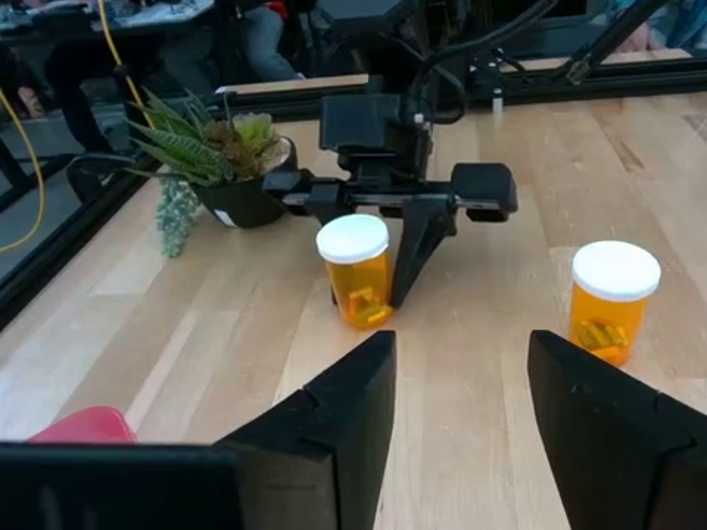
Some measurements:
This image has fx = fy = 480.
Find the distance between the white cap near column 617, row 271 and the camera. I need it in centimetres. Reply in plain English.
From where the picture was taken, the white cap near column 617, row 271 is about 25.5 centimetres away.
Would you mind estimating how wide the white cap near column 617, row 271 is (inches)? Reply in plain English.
For the white cap near column 617, row 271, the width is 1.7 inches.
